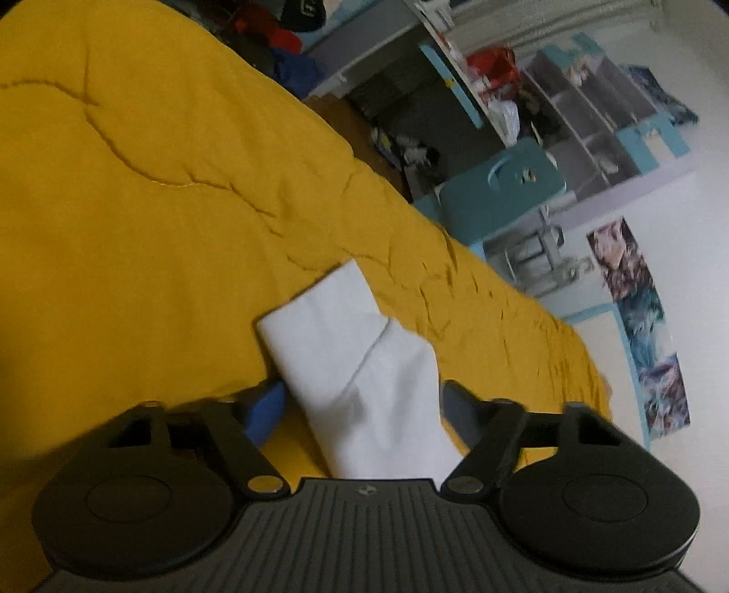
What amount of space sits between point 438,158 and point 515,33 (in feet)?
3.862

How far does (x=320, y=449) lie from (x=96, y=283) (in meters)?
0.136

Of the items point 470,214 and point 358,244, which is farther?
point 470,214

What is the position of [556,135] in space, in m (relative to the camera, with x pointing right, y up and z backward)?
(1.334, 1.177, -1.886)

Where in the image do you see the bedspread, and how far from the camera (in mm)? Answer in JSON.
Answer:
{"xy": [136, 228], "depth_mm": 121}

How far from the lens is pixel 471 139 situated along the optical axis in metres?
1.965

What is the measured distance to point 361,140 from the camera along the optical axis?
2.098 meters

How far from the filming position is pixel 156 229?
5.09 inches

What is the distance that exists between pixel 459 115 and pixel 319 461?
2453 millimetres

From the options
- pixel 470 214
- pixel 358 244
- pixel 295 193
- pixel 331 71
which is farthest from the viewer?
pixel 331 71

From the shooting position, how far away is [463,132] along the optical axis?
79.49 inches

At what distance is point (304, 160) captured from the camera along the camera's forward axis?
22.8cm

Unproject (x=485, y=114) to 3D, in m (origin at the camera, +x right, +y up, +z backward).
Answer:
(0.699, 1.111, -1.677)

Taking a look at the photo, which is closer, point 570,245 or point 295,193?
point 295,193

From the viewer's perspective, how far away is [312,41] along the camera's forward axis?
1.647m

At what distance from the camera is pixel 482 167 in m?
1.135

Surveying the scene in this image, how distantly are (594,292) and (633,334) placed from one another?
1.144 ft

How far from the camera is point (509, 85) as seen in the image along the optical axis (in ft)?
6.325
